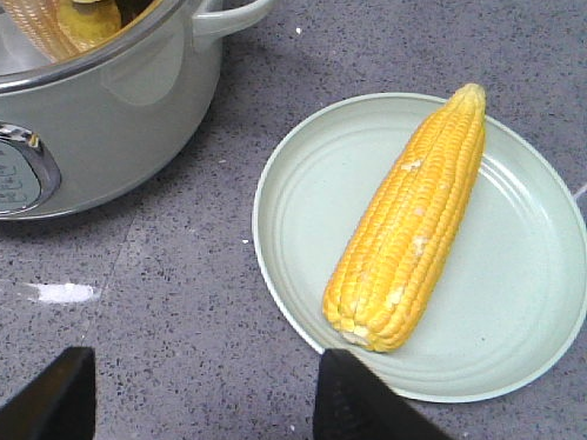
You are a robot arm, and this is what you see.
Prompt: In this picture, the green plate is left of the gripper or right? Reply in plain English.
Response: For the green plate, it's right.

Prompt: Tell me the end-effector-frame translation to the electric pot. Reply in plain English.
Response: It's 3.5 inches to the left, 1.5 inches up and 6.2 inches forward.

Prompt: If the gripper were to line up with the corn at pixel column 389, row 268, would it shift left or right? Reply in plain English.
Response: Hmm, right.

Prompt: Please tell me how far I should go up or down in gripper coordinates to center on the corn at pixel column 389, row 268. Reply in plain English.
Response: In the gripper frame, the vertical correction needed to align with the corn at pixel column 389, row 268 is 2.1 inches down.

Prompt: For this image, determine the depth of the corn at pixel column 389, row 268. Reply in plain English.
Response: Approximately 12.3 inches.

